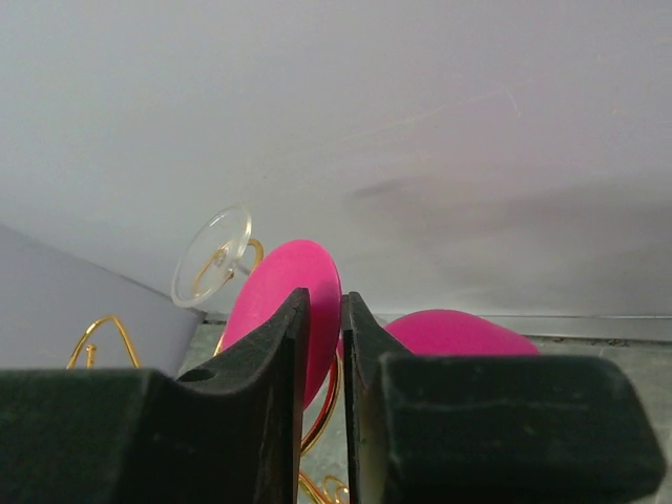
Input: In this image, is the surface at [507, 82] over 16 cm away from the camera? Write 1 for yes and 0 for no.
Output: 1
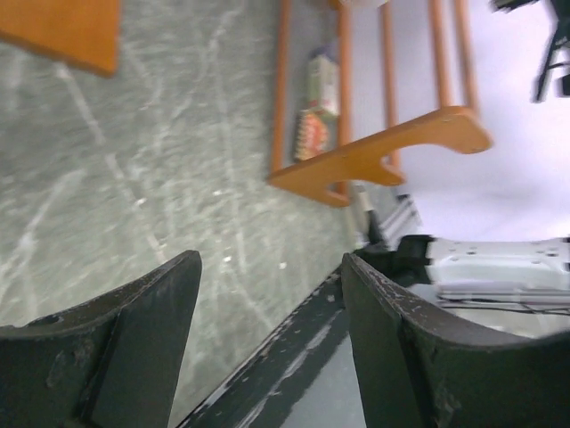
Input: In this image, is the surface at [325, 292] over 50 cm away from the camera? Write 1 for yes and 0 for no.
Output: 1
